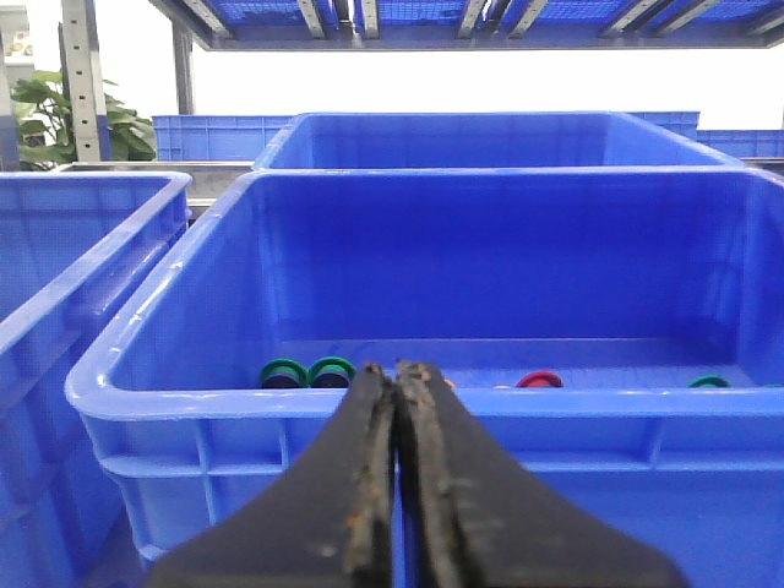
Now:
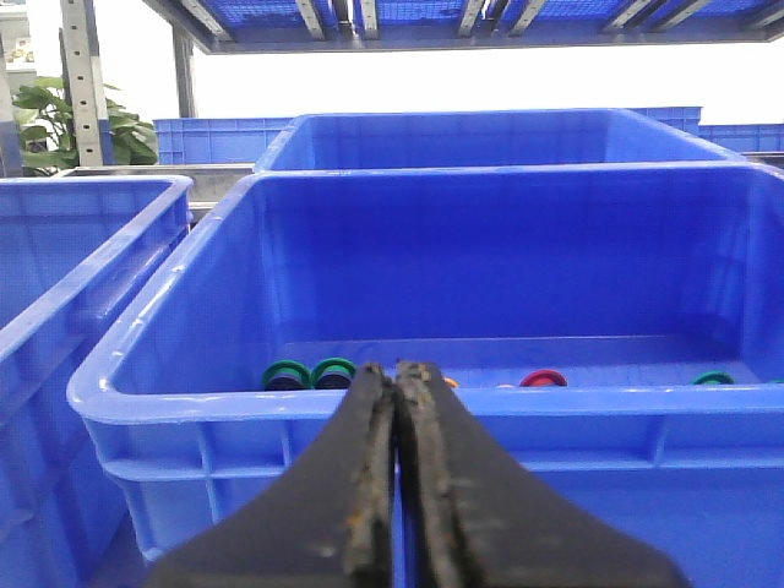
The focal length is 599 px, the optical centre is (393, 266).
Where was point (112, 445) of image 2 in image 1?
[109, 441]
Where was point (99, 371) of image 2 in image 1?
[97, 367]
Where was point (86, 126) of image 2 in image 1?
[84, 121]
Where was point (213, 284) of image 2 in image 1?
[212, 282]
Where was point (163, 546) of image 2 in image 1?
[160, 544]
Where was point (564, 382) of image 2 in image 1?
[560, 384]
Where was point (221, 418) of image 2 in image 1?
[219, 415]
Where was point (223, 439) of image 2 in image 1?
[221, 436]
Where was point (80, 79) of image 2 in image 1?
[79, 73]
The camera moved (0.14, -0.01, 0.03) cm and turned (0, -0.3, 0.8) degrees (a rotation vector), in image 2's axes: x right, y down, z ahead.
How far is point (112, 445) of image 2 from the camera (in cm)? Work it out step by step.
In image 1: (109, 441)
Lens distortion: small
Corrected for the turn = (109, 441) rotated by (0, 0.3, -0.8) degrees = (115, 444)
Parallax in x = 115 − 112 = 3 px, too small to triangulate
Estimated depth ≈ 21.7 cm
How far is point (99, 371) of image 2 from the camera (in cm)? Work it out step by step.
In image 1: (97, 367)
Lens distortion: small
Corrected for the turn = (97, 367) rotated by (0, 0.3, -0.8) degrees = (102, 371)
Parallax in x = 102 − 99 = 3 px, too small to triangulate
Estimated depth ≈ 23.0 cm
